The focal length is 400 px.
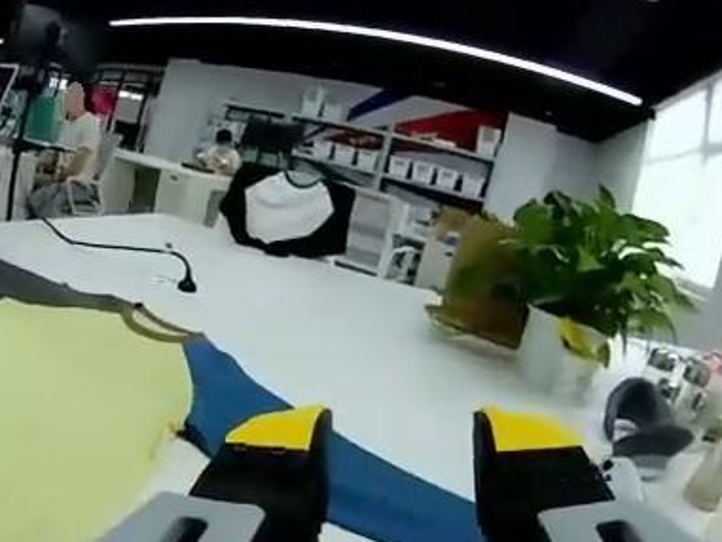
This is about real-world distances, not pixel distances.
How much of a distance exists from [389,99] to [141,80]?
180.69 inches

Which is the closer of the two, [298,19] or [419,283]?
[419,283]

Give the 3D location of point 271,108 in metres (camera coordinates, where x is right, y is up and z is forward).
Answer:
(-1.399, 2.417, 5.620)

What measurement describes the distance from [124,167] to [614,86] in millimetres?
5268

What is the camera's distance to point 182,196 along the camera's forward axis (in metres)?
3.42

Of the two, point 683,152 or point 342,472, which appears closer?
point 342,472

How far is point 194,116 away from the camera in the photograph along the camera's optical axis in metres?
5.85

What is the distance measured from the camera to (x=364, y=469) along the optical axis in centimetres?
35.0

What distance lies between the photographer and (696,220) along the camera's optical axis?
7.275 feet

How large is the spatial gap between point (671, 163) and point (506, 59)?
1.87m

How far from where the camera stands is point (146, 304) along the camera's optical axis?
57.6cm

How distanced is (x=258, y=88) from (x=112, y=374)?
6185 millimetres

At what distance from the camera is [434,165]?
16.474ft

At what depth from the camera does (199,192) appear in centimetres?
361.7

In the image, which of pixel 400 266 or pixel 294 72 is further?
pixel 294 72

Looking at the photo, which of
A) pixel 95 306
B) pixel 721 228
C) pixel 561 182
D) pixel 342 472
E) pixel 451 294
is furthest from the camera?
pixel 561 182

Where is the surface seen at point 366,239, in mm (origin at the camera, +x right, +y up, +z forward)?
(36, 204, 2617)

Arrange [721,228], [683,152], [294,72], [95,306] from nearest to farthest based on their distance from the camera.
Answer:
1. [95,306]
2. [721,228]
3. [683,152]
4. [294,72]

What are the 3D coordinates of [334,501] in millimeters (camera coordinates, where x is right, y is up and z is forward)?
(-27, -195, 298)

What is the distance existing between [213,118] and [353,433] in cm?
642.5

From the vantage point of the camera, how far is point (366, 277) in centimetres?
119.0

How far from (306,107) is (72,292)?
543.3 centimetres

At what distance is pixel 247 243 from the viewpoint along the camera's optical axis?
119.5cm
